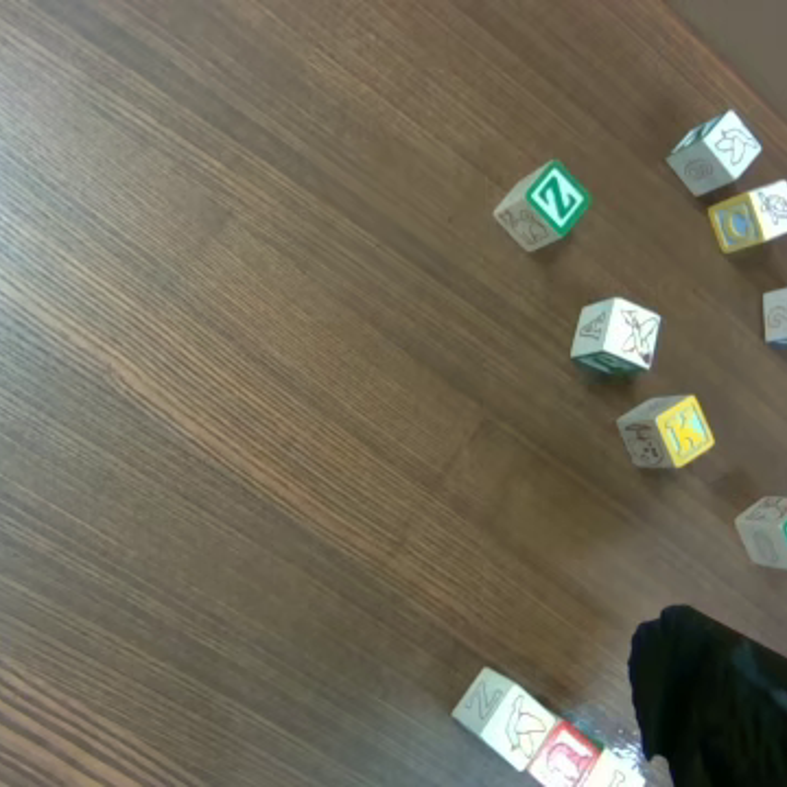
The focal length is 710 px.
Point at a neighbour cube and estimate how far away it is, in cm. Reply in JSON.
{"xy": [713, 154], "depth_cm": 39.2}
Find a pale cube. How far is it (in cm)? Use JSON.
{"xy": [781, 525], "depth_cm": 38.3}
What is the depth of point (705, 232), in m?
0.421
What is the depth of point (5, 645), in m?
0.299
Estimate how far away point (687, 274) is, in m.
0.415
